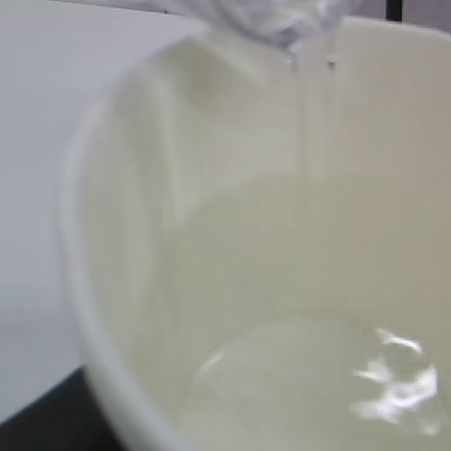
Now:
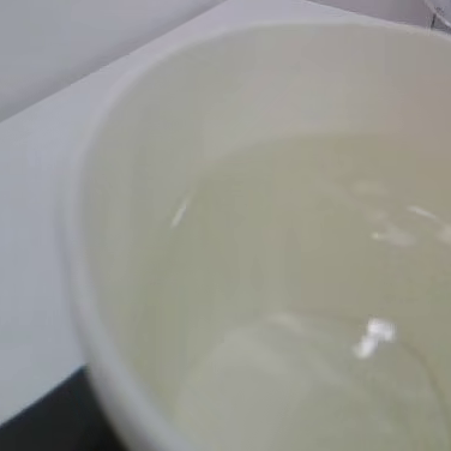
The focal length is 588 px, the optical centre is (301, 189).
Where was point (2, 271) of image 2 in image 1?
out of view
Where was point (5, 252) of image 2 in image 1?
out of view
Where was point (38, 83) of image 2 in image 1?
out of view
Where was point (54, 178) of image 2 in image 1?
out of view
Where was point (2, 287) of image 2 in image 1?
out of view
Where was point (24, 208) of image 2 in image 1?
out of view
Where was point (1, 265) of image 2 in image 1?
out of view
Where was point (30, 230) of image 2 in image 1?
out of view
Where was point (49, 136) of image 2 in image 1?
out of view
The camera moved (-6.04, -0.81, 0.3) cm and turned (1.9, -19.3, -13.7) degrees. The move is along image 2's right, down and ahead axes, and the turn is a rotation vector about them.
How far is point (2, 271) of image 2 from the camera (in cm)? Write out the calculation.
Match in image 1: out of view, so can't triangulate
Depth by eye ≈ 36.7 cm
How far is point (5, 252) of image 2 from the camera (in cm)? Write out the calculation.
Match in image 1: out of view, so can't triangulate
Depth by eye ≈ 38.0 cm
